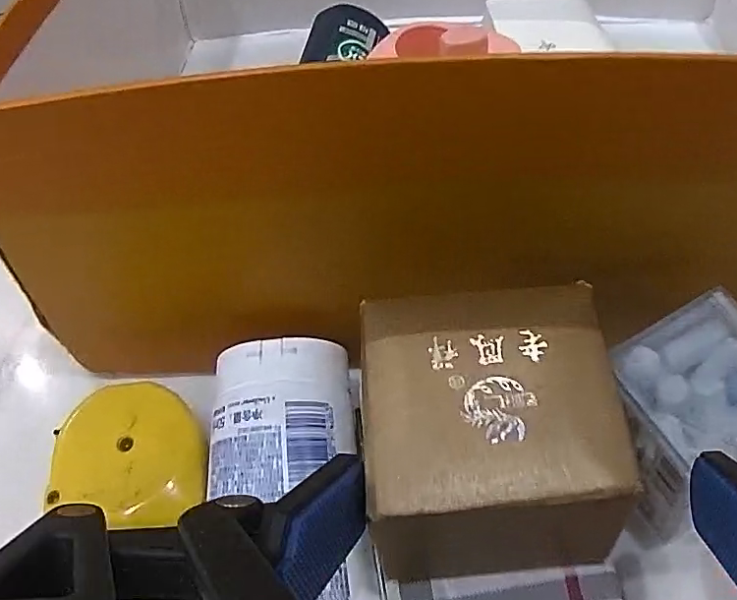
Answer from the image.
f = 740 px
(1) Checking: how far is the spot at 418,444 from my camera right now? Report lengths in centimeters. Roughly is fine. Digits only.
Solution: 15
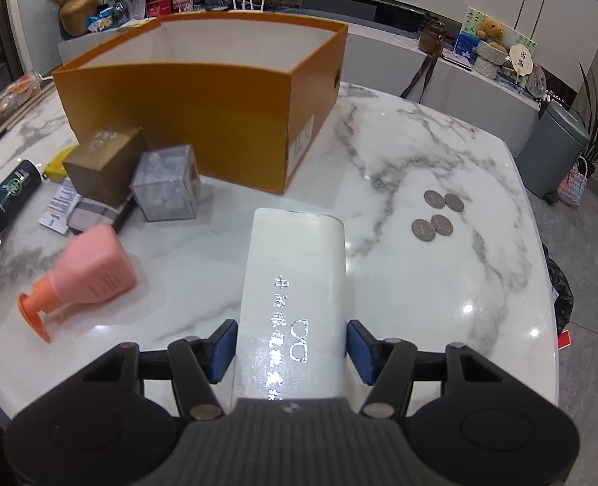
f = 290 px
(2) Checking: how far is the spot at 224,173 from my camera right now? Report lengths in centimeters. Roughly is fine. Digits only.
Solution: 26
